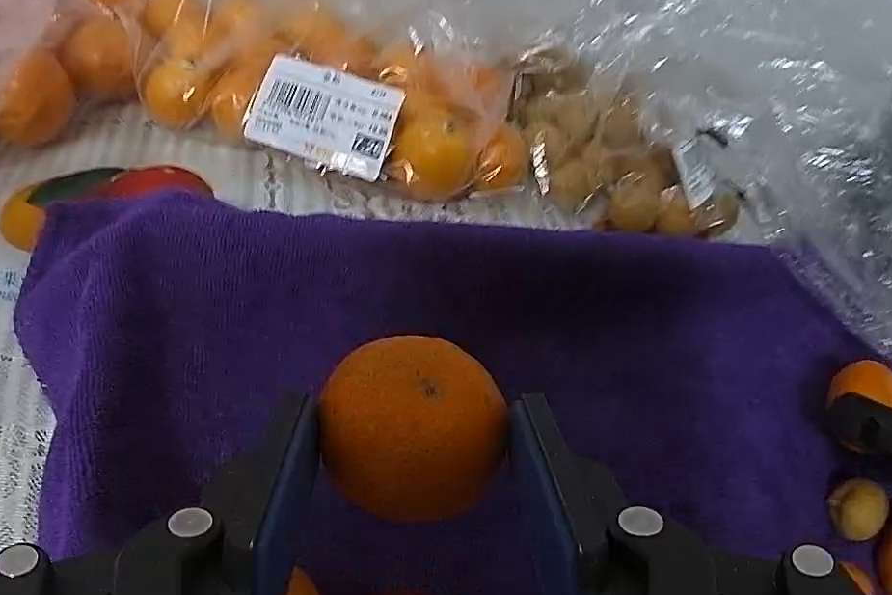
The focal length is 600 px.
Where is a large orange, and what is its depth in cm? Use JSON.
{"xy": [414, 426], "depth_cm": 10.7}
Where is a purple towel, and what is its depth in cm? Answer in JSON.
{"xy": [423, 284], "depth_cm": 18.6}
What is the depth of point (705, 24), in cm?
23.8
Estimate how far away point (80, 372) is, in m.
0.125
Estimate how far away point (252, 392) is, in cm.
16.2
